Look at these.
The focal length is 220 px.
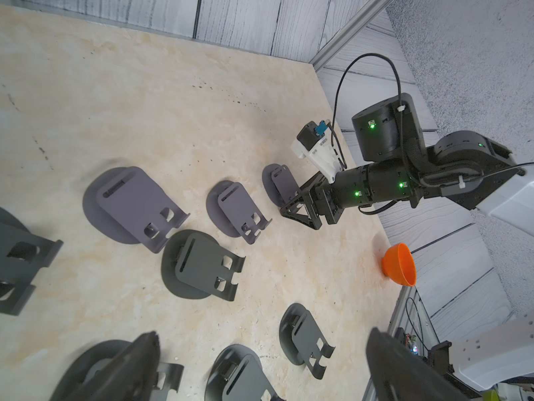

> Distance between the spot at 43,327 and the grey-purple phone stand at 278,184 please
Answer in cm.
34.0 cm
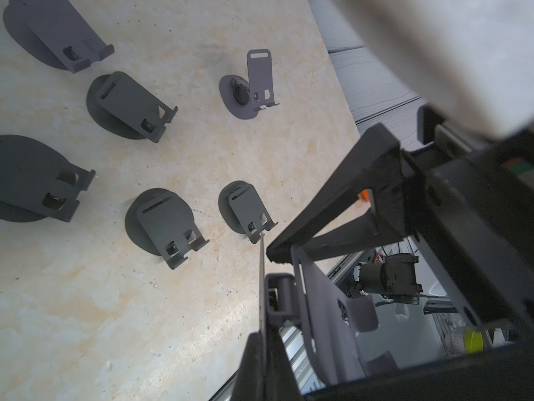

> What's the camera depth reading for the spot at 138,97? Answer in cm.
29.5 cm
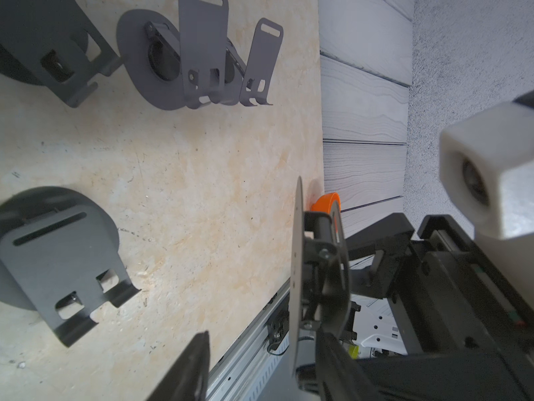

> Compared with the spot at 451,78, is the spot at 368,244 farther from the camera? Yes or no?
no
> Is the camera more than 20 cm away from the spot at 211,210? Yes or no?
yes
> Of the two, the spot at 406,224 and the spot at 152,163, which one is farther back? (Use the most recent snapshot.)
the spot at 152,163
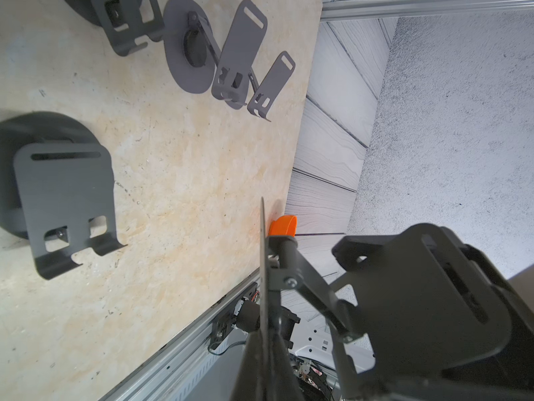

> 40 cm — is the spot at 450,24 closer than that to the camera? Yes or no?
no
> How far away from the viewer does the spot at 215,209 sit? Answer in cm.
36.6 cm
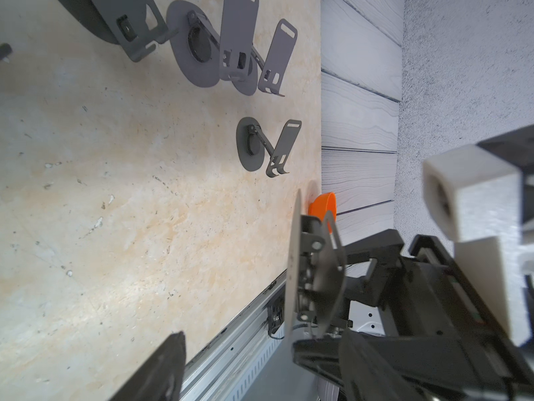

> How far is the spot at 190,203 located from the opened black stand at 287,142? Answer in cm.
17.6 cm
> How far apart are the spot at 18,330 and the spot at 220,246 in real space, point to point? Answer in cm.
20.9 cm
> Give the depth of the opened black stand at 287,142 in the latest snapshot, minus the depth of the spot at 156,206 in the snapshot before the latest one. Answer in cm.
10.7 cm
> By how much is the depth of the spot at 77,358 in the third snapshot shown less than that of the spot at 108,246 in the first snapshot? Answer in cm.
5.2 cm
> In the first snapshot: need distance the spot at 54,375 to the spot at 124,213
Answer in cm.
13.7 cm
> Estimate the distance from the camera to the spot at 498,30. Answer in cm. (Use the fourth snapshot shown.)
58.6 cm
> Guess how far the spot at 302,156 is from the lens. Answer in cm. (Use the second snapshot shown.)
50.9 cm
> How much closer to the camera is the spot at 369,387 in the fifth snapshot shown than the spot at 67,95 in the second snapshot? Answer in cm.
19.9 cm
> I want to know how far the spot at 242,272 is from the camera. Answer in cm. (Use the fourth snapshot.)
53.5 cm
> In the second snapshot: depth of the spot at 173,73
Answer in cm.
35.6 cm
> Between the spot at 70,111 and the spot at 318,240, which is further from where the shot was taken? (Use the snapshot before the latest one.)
the spot at 318,240
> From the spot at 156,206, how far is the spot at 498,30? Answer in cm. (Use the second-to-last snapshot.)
85.3 cm
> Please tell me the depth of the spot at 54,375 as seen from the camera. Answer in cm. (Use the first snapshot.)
17.1 cm
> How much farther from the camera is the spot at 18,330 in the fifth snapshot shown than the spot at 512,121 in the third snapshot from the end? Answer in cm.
7.7 cm
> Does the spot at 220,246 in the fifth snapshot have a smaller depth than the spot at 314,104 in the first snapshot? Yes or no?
yes
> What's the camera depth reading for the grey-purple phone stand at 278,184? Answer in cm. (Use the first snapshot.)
41.2 cm
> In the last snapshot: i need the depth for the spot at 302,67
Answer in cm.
56.7 cm
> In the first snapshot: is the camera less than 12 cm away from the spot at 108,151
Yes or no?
no
